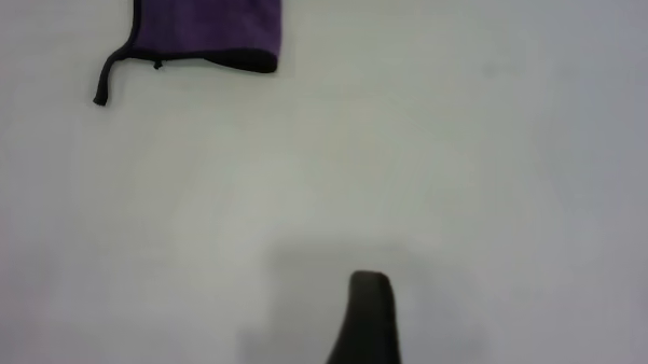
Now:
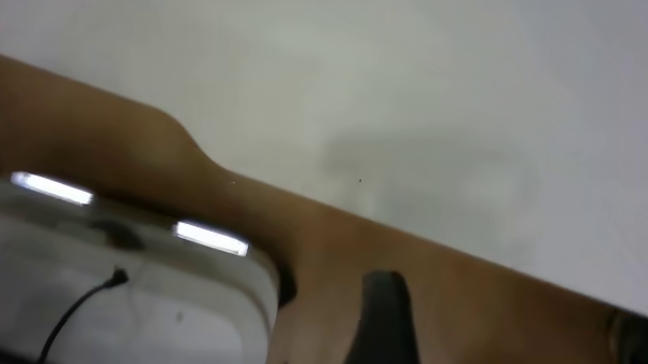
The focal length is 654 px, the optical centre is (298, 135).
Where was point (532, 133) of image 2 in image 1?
[417, 334]
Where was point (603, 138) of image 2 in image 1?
[486, 319]
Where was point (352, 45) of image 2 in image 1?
[214, 296]
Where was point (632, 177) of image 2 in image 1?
[526, 351]
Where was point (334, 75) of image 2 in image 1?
[204, 333]
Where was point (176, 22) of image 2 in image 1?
[18, 325]
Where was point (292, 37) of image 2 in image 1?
[149, 305]
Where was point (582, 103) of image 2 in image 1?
[455, 291]
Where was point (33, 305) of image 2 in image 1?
out of view
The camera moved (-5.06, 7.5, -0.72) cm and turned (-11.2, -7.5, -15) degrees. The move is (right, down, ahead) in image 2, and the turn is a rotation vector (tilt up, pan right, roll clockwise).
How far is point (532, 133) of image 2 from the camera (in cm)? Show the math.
Match in image 1: (417, 334)
Lens distortion: small
Without the rotation = (417, 334) rotated by (11.2, 7.5, 15) degrees = (461, 240)
Shift in y = 240 - 133 = 107 px
Pixels from centre = 240 - 135 = 105 px
Depth = (focal length × move down - pixels from centre × move ahead) / shift = (654 × 7.5 - 105 × (-0.72)) / 107 = (4905 - (-75.6)) / 107 = 4980.6 / 107 = 46.5 cm
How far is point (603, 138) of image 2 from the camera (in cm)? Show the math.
Match in image 1: (486, 319)
Lens distortion: small
Without the rotation = (486, 319) rotated by (11.2, 7.5, 15) degrees = (533, 246)
Shift in y = 246 - 138 = 108 px
Pixels from centre = 246 - 135 = 111 px
Depth = (focal length × move down - pixels from centre × move ahead) / shift = (654 × 7.5 - 111 × (-0.72)) / 108 = (4905 - (-79.92)) / 108 = 4984.92 / 108 = 46.2 cm
